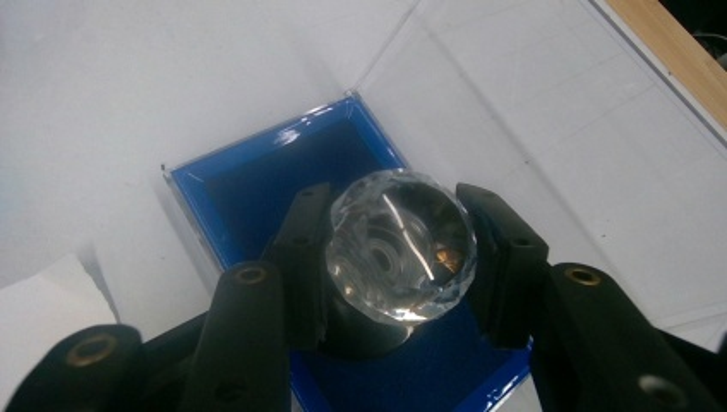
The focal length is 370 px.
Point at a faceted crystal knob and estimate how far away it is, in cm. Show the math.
Pixel: (400, 249)
Opposite edges: (401, 170), (401, 325)
Span in pixels = 325 − 170 = 155 px
True span ≈ 3.7 cm
Depth = focal length × true span / span in pixels = 370 × 3.7 / 155 = 8.8 cm
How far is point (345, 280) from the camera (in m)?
0.086
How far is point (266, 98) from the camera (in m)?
0.174
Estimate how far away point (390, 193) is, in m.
0.093
